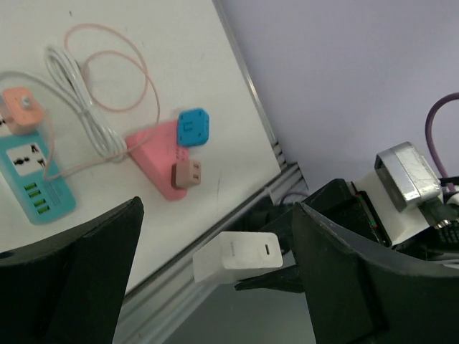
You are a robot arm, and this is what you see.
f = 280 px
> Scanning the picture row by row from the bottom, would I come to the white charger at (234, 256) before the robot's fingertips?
yep
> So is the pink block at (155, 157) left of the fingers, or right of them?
left
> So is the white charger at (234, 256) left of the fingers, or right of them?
right
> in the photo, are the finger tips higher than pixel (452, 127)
nope
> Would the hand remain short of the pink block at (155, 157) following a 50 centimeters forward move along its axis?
nope
